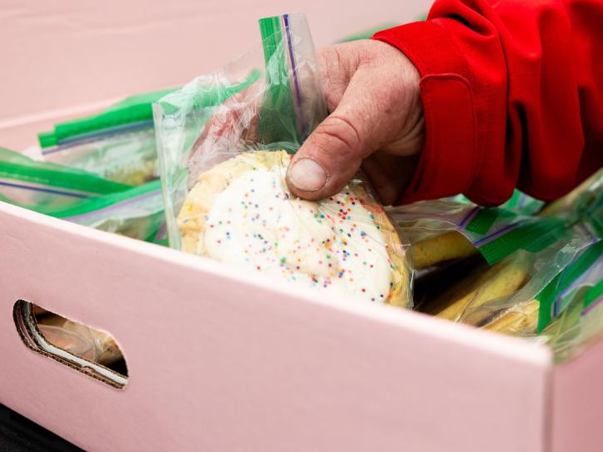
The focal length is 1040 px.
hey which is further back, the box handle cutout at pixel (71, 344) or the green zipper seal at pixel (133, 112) The green zipper seal
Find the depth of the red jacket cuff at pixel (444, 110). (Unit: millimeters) 432 millimeters
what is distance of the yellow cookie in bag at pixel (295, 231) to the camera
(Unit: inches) 15.6 inches
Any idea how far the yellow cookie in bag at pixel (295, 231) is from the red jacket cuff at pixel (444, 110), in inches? 3.4 inches
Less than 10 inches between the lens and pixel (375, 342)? No
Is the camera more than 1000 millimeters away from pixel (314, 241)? No
